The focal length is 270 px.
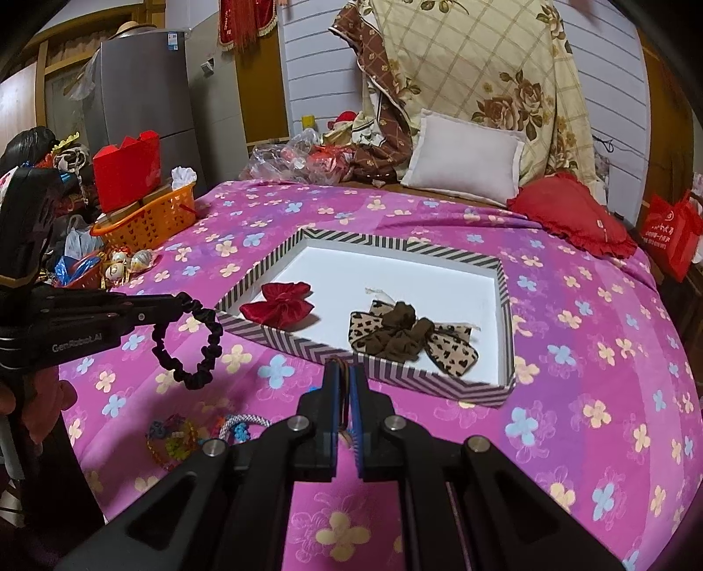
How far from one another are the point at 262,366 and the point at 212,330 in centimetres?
9.5

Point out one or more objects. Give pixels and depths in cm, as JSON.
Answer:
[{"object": "leopard-print bow", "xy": [409, 336], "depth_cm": 25.1}, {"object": "black scrunchie", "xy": [193, 343], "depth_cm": 30.1}, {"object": "red velvet bow", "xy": [281, 303], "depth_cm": 31.1}, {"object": "striped shallow box", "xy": [440, 379], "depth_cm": 20.5}, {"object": "orange basket", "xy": [150, 222], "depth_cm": 53.0}]

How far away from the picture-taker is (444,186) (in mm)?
781

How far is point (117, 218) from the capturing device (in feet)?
1.483

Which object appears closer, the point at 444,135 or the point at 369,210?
the point at 369,210

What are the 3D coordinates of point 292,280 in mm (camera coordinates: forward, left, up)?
(389, 69, 30)

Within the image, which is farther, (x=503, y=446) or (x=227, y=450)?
(x=503, y=446)

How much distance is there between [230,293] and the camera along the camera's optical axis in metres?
0.317

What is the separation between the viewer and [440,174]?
0.779 metres

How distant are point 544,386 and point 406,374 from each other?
0.159 metres

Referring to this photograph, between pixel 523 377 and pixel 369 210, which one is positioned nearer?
pixel 523 377

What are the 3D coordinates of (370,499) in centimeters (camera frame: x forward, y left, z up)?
(16.0, -2.3, -14.9)

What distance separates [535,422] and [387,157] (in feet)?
2.941

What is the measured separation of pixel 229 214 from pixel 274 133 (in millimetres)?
879

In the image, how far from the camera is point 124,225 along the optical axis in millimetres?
455

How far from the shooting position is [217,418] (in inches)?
8.69

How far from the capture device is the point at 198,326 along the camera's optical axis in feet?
1.073

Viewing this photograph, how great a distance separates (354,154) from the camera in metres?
0.900
